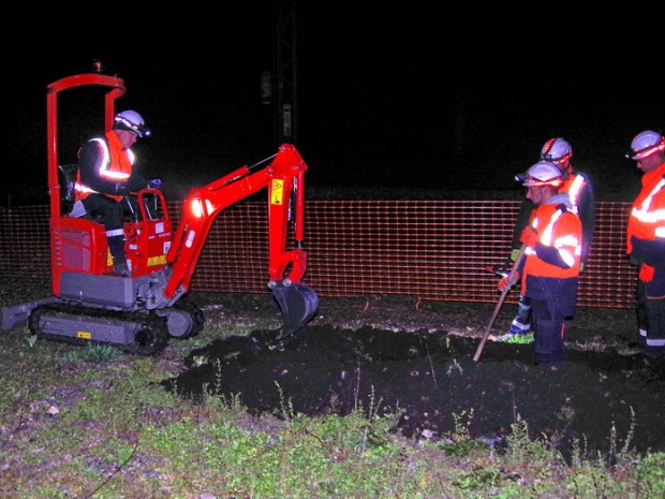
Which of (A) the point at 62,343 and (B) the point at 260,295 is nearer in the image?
(A) the point at 62,343

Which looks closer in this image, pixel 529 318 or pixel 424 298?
pixel 529 318

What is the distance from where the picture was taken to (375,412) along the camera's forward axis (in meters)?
5.43

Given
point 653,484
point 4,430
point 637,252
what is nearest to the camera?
point 653,484

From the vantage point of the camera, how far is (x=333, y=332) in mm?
7612

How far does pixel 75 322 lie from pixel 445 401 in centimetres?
393

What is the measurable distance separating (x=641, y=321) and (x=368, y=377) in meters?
2.75

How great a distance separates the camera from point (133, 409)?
5763 millimetres

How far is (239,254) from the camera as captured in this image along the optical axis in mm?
11421

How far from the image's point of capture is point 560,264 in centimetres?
563

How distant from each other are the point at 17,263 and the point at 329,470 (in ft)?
29.0

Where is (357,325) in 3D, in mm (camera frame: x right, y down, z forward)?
(294, 895, 8714)

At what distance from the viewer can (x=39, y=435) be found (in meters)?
5.35

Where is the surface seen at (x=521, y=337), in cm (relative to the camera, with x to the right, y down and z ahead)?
(190, 89, 753)

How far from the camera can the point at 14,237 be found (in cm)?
1373

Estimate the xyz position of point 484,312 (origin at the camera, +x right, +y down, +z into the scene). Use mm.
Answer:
(1901, 794, 9363)

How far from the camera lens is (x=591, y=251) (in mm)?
10637

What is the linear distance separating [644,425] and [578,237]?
1423 mm

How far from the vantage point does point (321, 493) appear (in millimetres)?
4571

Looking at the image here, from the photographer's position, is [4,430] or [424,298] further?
[424,298]

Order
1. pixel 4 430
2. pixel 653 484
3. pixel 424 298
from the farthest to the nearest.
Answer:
1. pixel 424 298
2. pixel 4 430
3. pixel 653 484

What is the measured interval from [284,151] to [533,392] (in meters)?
2.95

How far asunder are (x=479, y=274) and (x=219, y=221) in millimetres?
5029
